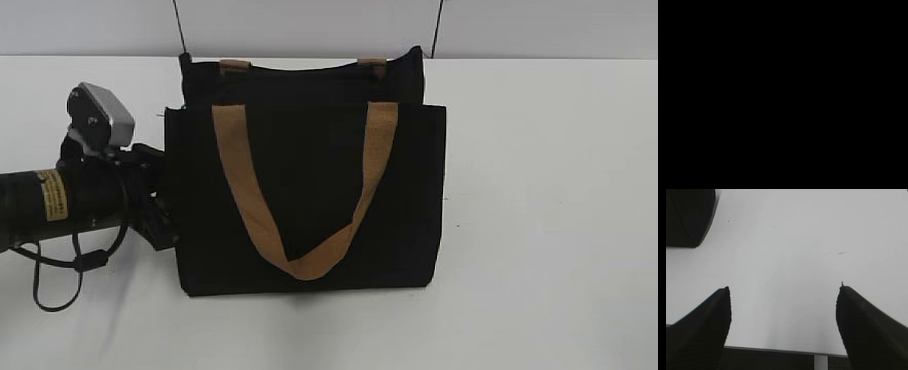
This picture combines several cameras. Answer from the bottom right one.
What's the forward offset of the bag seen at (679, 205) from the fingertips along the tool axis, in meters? 0.250 meters ahead.
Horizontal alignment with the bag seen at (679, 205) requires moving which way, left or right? Going by the photo, left.
